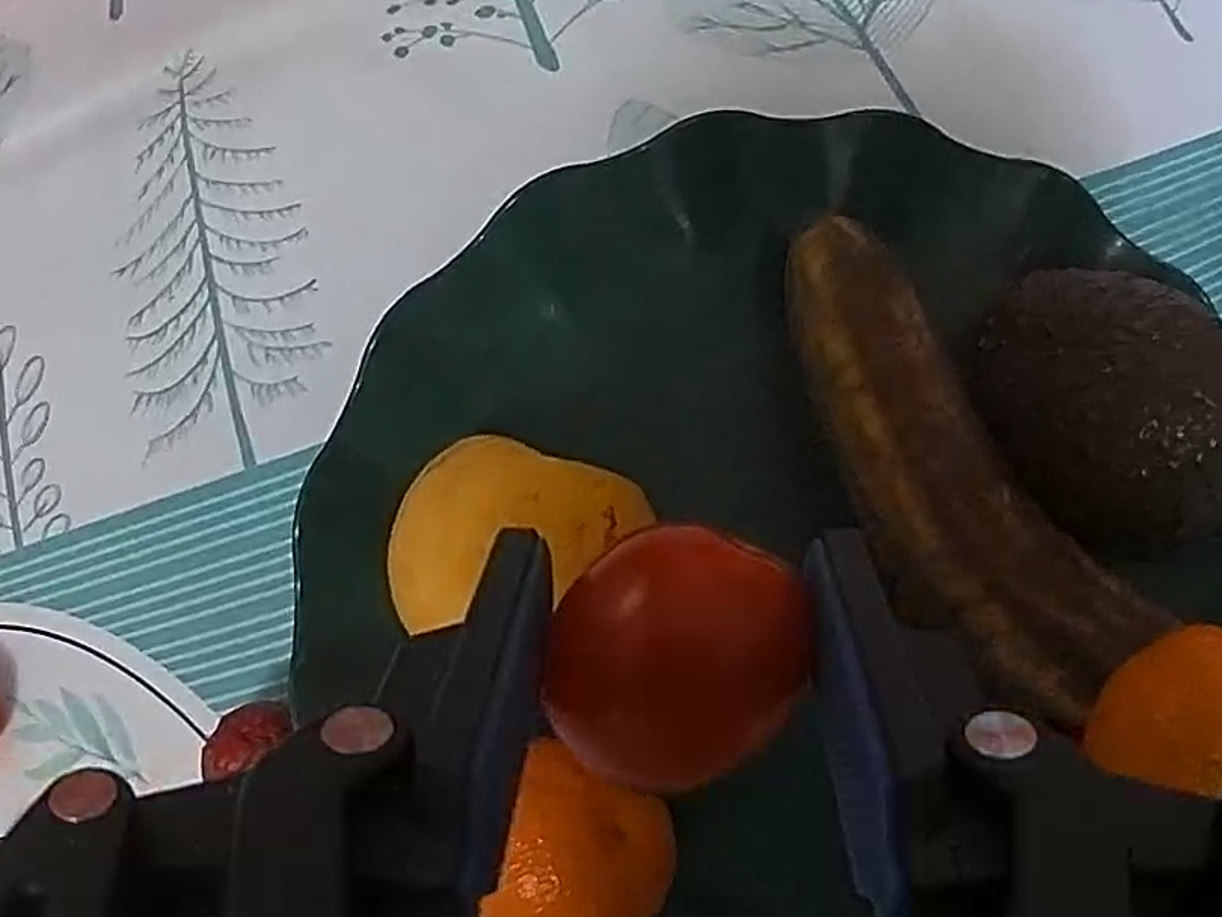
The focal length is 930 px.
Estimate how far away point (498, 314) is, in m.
0.219
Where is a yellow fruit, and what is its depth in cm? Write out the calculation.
Position in the image: (489, 484)
Edges: (388, 547), (641, 490)
Span in the image = sqrt((641 - 388)**2 + (547 - 490)**2) = 259 px
Real span ~ 5.1 cm
Distance = focal length * real span / span in the image = 930 * 5.1 / 259 = 18.3 cm
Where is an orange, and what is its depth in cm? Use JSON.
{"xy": [1201, 709], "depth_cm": 11.3}
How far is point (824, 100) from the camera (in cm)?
26.8
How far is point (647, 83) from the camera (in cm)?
26.9
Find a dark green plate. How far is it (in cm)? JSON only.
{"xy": [614, 314], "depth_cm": 22.8}
